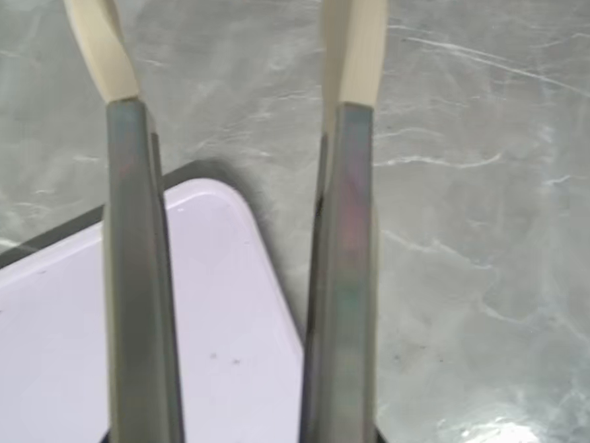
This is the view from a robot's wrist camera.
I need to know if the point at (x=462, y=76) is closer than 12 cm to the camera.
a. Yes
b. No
b.
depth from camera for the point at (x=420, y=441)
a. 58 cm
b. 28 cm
b.
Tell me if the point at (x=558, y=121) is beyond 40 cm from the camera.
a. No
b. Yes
a.
